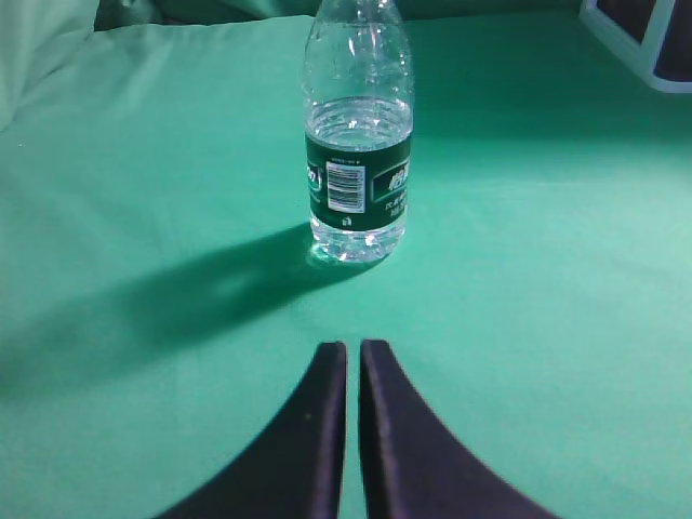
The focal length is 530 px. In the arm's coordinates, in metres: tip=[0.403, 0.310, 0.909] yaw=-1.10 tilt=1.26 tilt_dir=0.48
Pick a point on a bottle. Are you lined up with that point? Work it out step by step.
Bottle: pixel (357, 67)
Where the gripper would land if lowered vertically: below the picture
Offset right in the picture ≈ 0.003 m
Offset up in the picture ≈ 0.179 m
Picture right, in the arm's axes = (cos(yaw), sin(yaw)) = (cos(-1.10), sin(-1.10)) = (0.454, -0.891)
Picture up, in the arm's axes = (-sin(yaw), cos(yaw)) = (0.891, 0.454)
Move = offset right × picture right + offset up × picture up = 0.003 × (0.454, -0.891) + 0.179 × (0.891, 0.454) = (0.161, 0.079) m
Goal = tip + move = (0.403, 0.310) + (0.161, 0.079) = (0.564, 0.389) m
Length of the move = √(0.161² + 0.079²) = 0.179 m
Lined up (within 0.02 m)? 0.179 ≥ 0.02, so no
